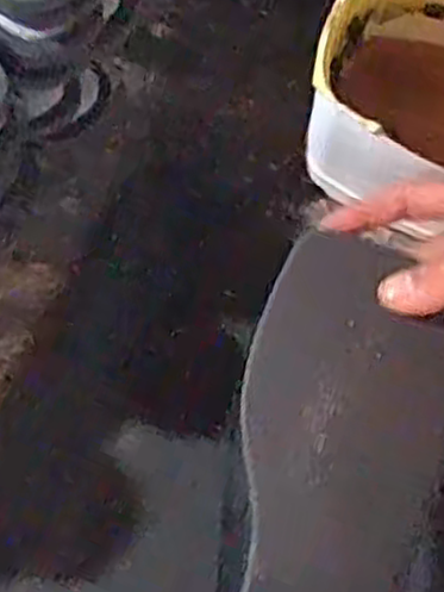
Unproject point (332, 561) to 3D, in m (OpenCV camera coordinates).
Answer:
(0.060, 0.144, 0.494)

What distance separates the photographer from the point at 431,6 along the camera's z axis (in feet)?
1.65

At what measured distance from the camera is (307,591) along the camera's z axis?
0.49 metres

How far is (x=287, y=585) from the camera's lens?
1.594 feet

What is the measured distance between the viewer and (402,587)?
0.49 metres

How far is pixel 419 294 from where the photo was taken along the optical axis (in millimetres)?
400

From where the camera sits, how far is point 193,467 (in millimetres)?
491

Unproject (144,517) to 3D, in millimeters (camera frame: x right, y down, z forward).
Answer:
(-42, 118, 481)

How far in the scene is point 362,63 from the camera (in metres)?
0.56

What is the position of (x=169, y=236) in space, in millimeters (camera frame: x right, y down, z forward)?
(-30, -34, 500)

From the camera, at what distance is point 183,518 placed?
0.48m

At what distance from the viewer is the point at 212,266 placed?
0.51 m
